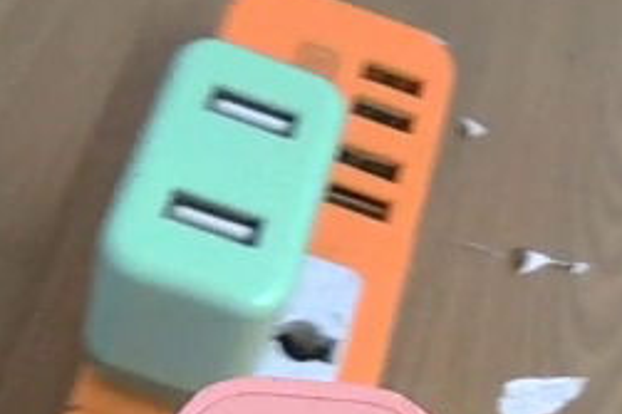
Suppose a person claims the orange power strip is farther from the lens than the teal USB charger. Is that person wrong or right?
Answer:
right
If you sort the teal USB charger and the orange power strip by x ascending, which is at index 0, the orange power strip or the teal USB charger?
Answer:
the teal USB charger
If the two objects were actually the same size, which would look bigger in the image, the orange power strip or the teal USB charger?
Answer:
the teal USB charger
Does moving the teal USB charger rightward, as the camera sees it, eat into the gap between it and the orange power strip?
Answer:
yes
Tearing strips off a print of this image starting at its top, which of the teal USB charger or the orange power strip is torn away first?
Answer:
the orange power strip
